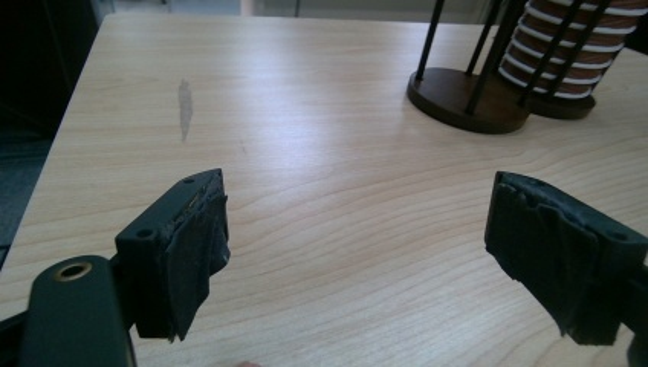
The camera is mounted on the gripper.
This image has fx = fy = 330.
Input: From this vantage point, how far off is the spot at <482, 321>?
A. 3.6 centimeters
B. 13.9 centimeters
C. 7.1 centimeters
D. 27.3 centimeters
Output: B
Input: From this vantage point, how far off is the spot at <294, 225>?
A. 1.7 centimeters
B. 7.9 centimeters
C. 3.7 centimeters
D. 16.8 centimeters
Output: D
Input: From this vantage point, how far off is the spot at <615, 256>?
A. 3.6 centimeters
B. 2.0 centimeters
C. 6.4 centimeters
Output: C
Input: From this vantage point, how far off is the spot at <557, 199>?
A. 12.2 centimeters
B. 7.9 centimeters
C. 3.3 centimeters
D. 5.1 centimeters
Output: B
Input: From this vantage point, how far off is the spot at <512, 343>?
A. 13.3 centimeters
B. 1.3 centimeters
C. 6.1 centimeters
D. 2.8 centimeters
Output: A
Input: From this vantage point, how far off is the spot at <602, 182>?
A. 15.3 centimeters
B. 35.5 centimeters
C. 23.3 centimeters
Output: C
